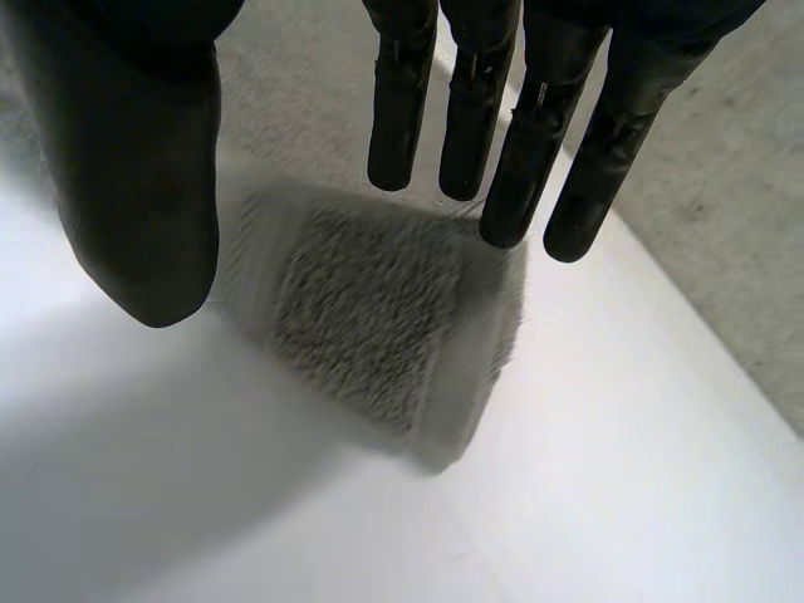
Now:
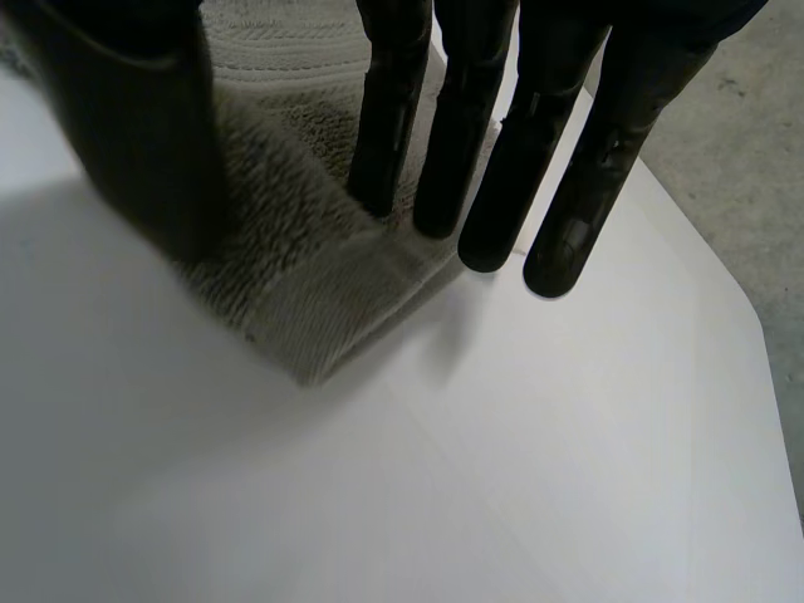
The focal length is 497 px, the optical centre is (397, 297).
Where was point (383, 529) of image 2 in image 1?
out of view
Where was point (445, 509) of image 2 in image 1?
out of view
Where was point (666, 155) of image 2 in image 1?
[787, 389]
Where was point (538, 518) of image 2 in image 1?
out of view
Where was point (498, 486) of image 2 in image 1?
out of view
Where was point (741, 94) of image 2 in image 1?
out of view
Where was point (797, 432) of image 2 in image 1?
out of view
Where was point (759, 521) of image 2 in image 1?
out of view
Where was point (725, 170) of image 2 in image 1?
out of view
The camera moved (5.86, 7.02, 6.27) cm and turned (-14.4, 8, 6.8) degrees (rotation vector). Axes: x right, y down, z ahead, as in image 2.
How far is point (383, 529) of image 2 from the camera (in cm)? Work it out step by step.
In image 1: out of view, so can't triangulate
Depth: about 12.5 cm
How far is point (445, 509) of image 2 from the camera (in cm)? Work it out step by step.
In image 1: out of view, so can't triangulate
Depth: about 13.9 cm
